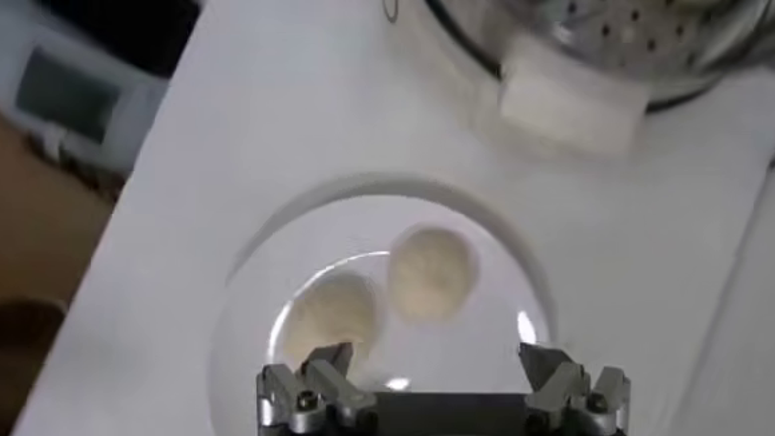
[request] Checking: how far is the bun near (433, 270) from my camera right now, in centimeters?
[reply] About 38.7 centimeters from the camera.
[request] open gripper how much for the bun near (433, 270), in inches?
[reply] My estimate is 3.1 inches.
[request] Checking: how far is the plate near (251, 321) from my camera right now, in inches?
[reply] Roughly 14.6 inches from the viewpoint.
